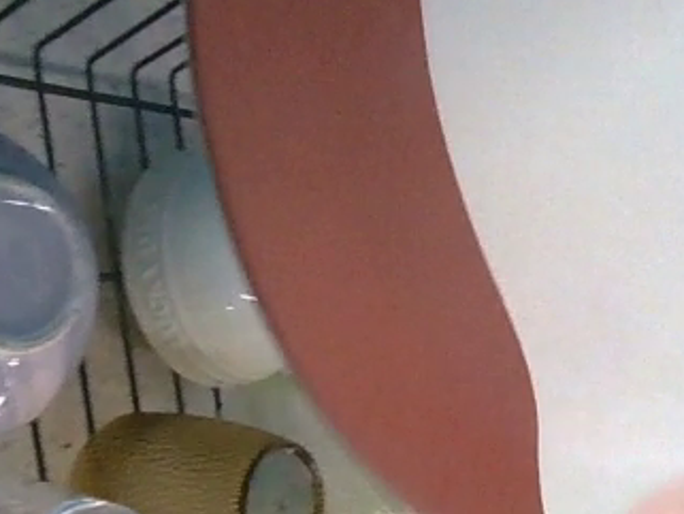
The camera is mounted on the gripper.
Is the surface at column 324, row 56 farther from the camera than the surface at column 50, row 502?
No
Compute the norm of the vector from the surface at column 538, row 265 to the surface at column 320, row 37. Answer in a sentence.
A straight line from the surface at column 538, row 265 to the surface at column 320, row 37 would be 0.066 m long.
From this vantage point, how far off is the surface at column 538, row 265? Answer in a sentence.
Judging by eye, the surface at column 538, row 265 is 0.175 m from the camera.
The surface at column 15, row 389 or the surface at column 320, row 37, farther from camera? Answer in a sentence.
Comparing how far the surface at column 15, row 389 and the surface at column 320, row 37 are from the camera, the farther is the surface at column 15, row 389.
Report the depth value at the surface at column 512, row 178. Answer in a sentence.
Looking through the camera, the surface at column 512, row 178 is about 0.171 m away.
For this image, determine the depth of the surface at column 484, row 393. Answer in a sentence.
The depth of the surface at column 484, row 393 is 0.166 m.
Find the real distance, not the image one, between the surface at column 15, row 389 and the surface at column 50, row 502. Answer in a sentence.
From the surface at column 15, row 389 to the surface at column 50, row 502 it is 0.036 m.
